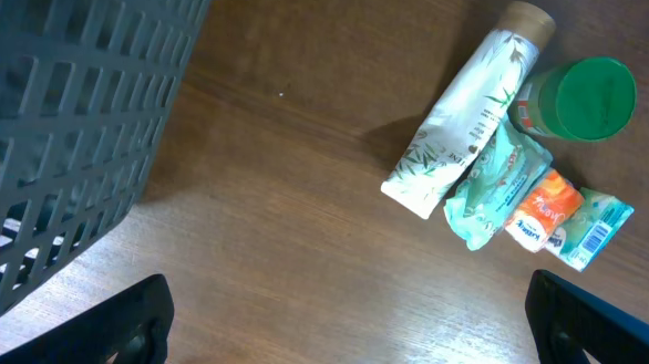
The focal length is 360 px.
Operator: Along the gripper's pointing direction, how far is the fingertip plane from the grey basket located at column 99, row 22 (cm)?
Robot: 11.2cm along the approach axis.
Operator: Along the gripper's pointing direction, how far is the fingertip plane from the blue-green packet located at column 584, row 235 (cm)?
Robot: 20.0cm along the approach axis.
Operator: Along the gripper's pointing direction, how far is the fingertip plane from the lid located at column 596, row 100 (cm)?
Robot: 20.4cm along the approach axis.
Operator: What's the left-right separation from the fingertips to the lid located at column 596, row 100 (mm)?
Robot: Maybe 193mm to the right.
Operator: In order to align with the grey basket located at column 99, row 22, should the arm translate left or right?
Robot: Left, judging by the image.
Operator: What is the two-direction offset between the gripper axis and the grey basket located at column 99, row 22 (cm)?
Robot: It's 12.1cm to the left and 5.9cm up in the gripper's frame.
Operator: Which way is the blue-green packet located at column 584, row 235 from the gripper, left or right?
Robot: The blue-green packet located at column 584, row 235? right.
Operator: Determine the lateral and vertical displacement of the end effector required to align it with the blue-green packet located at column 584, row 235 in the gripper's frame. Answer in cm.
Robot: You'd move 21.7cm to the right and 13.3cm down.
